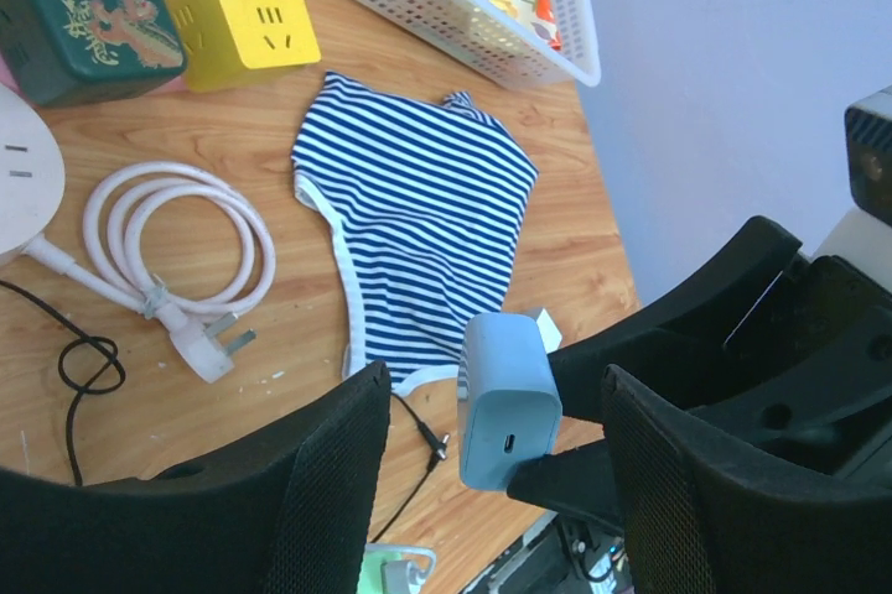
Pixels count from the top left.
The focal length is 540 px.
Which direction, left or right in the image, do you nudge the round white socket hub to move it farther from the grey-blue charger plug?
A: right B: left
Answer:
B
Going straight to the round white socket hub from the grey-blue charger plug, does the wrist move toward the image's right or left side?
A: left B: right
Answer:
A
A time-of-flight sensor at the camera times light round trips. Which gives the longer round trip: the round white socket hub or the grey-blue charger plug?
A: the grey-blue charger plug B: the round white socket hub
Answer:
B
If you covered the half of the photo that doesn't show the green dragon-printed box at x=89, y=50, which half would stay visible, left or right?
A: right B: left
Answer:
B
